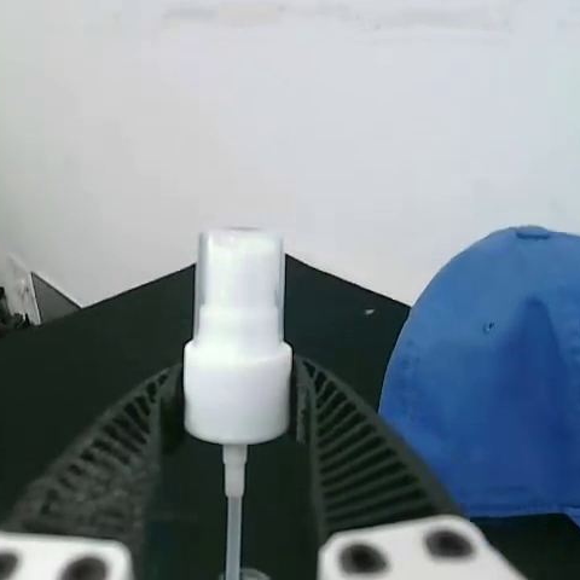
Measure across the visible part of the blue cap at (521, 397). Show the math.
True span ~ 13.3 cm
Opposite edges: (521, 227), (521, 516)
Apparent span = 516 - 227 = 289 px
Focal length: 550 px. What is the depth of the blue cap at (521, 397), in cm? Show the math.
Distance = focal length * true span / apparent span = 550 * 13.3 / 289 = 25.3 cm
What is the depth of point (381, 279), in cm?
47.7
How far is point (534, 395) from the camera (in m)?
0.236
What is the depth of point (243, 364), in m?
0.122
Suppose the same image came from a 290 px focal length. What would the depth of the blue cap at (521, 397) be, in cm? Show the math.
Distance = focal length * true span / apparent span = 290 * 13.3 / 289 = 13.3 cm
